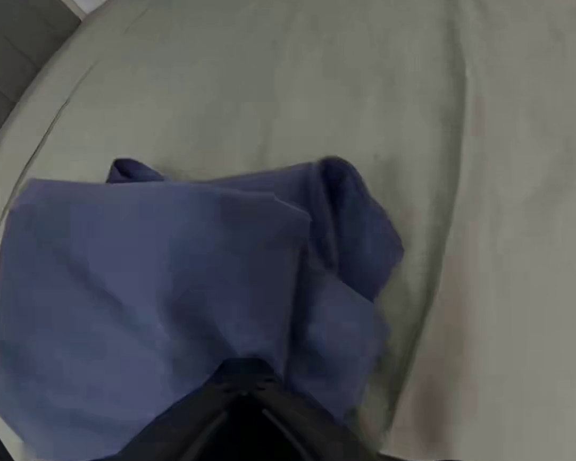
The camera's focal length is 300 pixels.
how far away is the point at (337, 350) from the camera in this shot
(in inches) It's roughly 4.2 inches from the lens.
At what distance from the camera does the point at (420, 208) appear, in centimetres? I'd say 13.2 centimetres.
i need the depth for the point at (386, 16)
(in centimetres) The depth is 19.9 centimetres.
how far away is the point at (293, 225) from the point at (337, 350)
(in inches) That's roughly 2.0 inches.
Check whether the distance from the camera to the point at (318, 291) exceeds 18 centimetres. Nope.
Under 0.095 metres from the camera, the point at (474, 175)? Nope.
